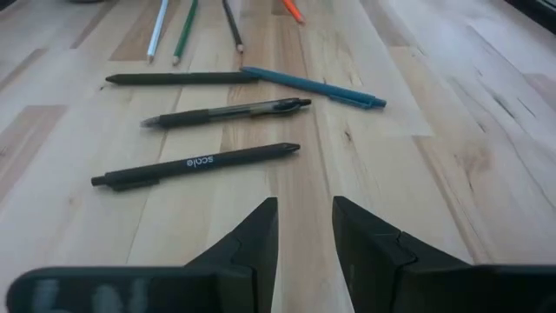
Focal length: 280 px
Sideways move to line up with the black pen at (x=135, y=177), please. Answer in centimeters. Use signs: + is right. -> -11
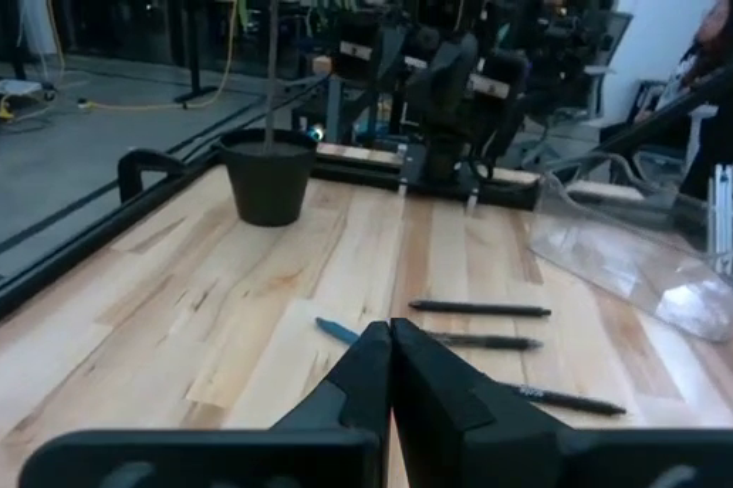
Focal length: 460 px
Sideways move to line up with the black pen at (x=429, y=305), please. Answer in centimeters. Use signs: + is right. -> +7
